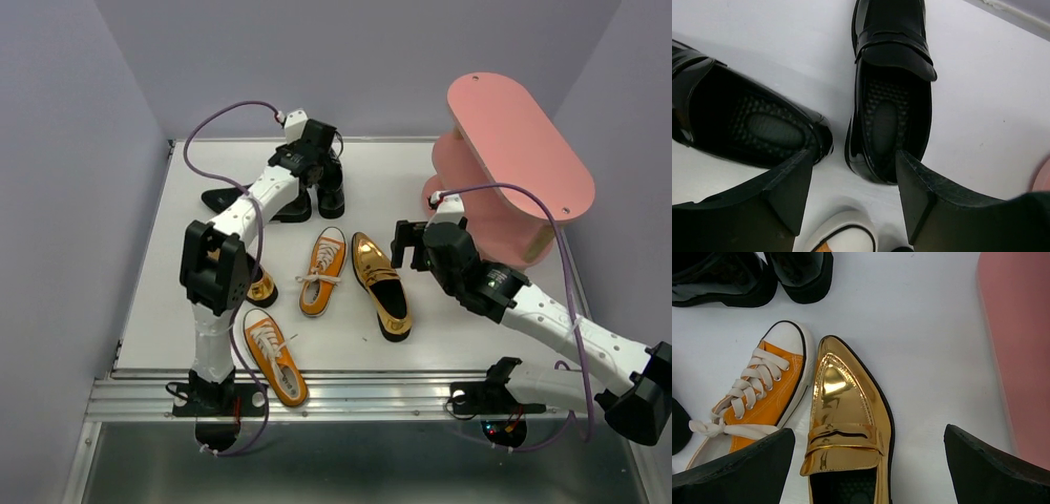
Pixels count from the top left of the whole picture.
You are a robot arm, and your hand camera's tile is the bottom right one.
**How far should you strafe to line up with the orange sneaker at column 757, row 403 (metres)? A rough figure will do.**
0.15 metres left.

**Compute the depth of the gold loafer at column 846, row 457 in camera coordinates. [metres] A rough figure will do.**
0.26 metres.

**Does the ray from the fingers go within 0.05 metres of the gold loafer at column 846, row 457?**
Nope.

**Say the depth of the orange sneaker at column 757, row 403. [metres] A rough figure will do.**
0.33 metres.

